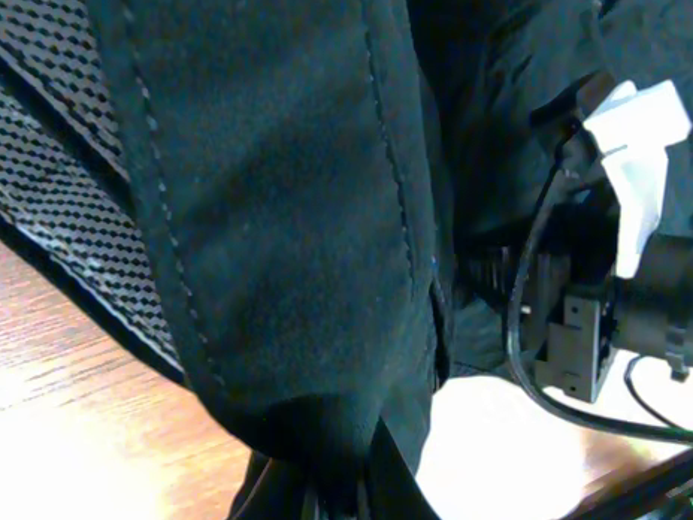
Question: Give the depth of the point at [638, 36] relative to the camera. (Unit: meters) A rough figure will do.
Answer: 0.29 m

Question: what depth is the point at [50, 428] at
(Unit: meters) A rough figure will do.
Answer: 0.25 m

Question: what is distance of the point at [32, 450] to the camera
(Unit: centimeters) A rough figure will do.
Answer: 25 cm

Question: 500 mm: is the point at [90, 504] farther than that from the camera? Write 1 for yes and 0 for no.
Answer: 0

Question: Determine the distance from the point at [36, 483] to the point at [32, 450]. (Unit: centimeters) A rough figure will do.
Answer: 2 cm

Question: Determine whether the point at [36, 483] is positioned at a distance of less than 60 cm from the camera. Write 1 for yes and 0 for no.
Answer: 1

